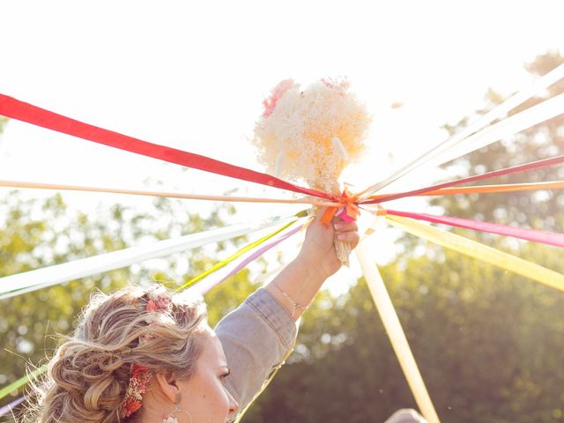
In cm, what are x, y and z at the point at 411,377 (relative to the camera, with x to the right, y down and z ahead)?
(63, 81, 425)

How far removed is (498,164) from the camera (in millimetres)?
30266

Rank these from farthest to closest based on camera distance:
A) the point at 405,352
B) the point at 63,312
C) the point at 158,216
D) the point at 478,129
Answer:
1. the point at 158,216
2. the point at 63,312
3. the point at 405,352
4. the point at 478,129

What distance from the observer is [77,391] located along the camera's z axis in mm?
2654

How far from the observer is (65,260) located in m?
18.4

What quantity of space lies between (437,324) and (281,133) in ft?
37.9

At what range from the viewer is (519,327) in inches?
556

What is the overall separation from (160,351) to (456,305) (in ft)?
40.9

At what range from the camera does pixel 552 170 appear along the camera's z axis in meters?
28.3

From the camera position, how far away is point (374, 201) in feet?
11.9

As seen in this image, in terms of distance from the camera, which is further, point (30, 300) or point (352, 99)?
point (30, 300)

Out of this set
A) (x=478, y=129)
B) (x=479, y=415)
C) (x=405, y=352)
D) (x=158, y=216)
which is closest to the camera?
(x=478, y=129)

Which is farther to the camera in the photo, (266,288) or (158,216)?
(158,216)

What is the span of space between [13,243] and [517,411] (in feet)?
33.5

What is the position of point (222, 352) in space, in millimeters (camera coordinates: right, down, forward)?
(-197, 468, 2885)

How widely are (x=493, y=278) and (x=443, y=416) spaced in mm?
2436

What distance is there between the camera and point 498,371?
14.0 meters

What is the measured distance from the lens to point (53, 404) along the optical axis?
2.70 meters

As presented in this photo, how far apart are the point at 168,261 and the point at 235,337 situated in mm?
15476

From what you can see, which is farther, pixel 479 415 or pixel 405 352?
pixel 479 415

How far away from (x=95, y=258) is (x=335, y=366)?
38.7ft

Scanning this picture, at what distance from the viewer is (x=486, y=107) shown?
28.6 metres

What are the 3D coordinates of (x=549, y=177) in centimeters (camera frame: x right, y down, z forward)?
(893, -113, 2908)
